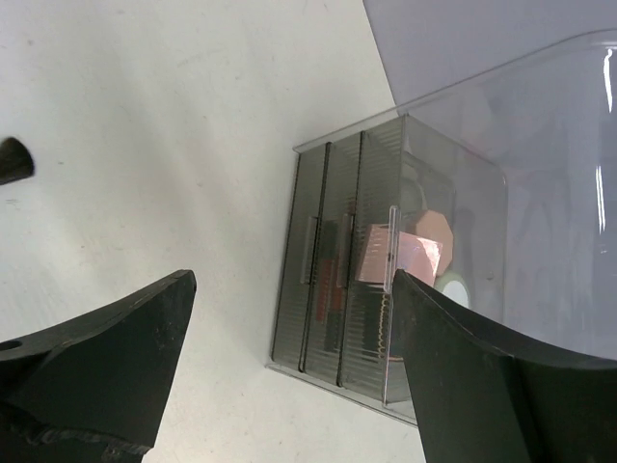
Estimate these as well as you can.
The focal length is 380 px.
Tell me if the white jar at (455, 289) is nearer to the camera than 10 in.
A) Yes
B) No
Answer: B) No
Pixel (77, 261) is it farther from camera than pixel (239, 314)?
A) Yes
B) No
Answer: B) No
Please report the distance between the lens and pixel (133, 160).
A) 28.5 in
B) 13.1 in
Answer: B) 13.1 in
Okay, how far behind pixel (19, 363) does pixel (260, 114) sit?
A) 61.7 in
B) 14.2 in
C) 29.6 in
D) 6.8 in
Answer: B) 14.2 in
Quick one: depth of pixel (356, 301)?
A) 23.5 in
B) 12.9 in
C) 42.9 in
Answer: B) 12.9 in
